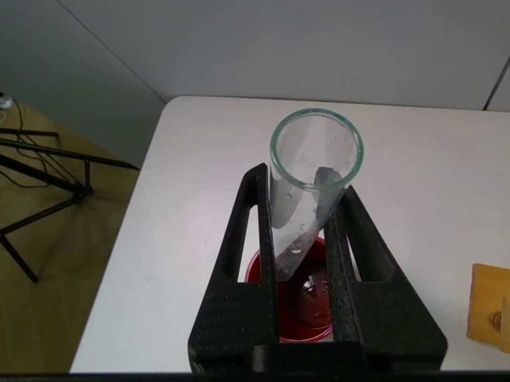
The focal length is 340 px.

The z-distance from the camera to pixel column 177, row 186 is 17 inches.
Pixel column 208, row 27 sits 13 inches from the camera.
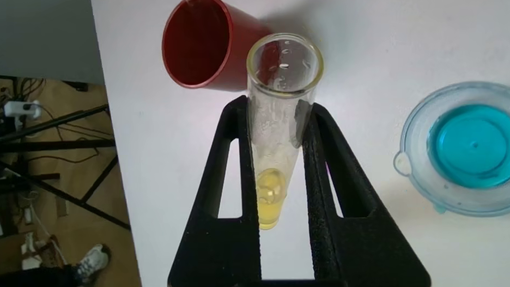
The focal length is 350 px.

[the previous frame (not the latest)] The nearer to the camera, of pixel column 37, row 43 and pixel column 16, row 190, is pixel column 37, row 43.
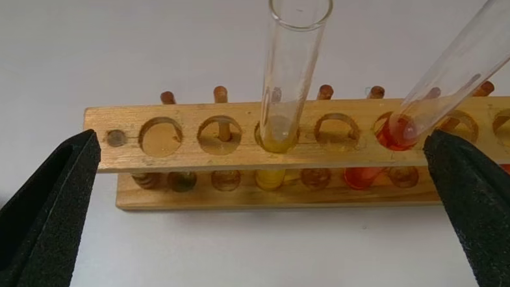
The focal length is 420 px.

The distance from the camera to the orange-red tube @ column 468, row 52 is 6 inches.
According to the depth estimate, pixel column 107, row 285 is 11 inches from the camera.
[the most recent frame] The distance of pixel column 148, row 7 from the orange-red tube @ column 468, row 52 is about 11 inches.
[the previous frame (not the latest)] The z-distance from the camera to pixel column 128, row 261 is 67 inches.
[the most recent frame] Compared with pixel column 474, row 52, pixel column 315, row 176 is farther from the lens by 6 inches.
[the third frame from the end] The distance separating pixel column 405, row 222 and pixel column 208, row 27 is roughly 11 inches.
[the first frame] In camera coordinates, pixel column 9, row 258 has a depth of 62 inches.
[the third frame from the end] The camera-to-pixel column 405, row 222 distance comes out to 13 inches.
